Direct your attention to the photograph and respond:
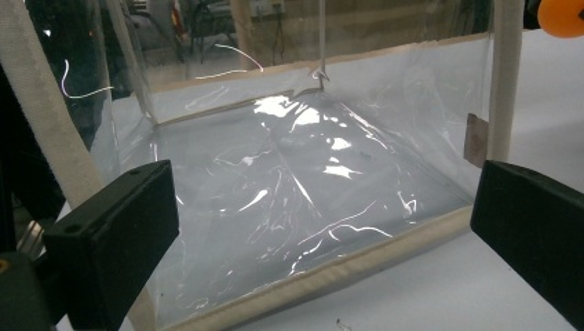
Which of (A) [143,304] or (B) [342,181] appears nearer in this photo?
(A) [143,304]

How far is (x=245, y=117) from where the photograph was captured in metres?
0.332

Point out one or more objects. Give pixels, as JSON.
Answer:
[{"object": "ball", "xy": [562, 15]}]

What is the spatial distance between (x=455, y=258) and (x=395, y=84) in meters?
0.275

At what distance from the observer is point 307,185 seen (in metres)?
0.229

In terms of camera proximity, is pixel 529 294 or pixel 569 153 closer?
pixel 529 294

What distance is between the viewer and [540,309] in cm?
14.0

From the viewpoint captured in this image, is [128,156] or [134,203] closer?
[134,203]

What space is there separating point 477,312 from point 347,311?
0.200ft

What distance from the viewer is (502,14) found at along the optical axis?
138 mm

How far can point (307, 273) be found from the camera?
0.508 feet

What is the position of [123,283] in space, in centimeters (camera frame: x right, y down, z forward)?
(-3.7, 2.6, 6.5)

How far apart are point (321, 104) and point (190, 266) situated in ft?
0.777

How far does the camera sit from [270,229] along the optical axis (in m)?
0.195

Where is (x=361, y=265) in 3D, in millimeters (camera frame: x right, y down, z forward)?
(37, 53, 159)

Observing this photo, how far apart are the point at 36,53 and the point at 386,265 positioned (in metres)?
0.175

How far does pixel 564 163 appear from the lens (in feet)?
0.759

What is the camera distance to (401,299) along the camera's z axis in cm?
14.9
